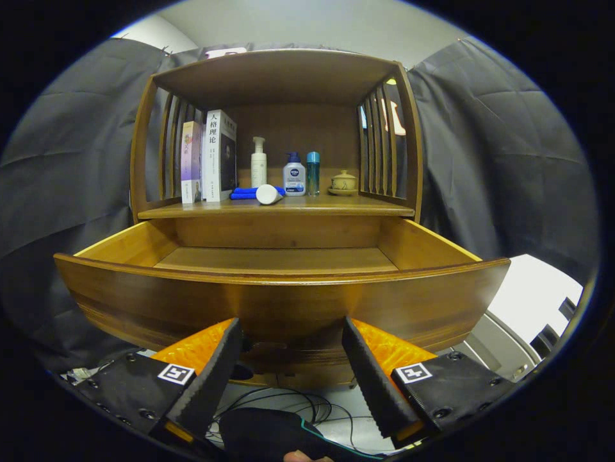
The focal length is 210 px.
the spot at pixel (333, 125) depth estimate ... 61 centimetres
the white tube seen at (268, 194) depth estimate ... 35 centimetres
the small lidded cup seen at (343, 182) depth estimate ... 57 centimetres
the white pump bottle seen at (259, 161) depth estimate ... 54 centimetres
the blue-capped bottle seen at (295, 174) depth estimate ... 54 centimetres
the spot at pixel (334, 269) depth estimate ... 36 centimetres
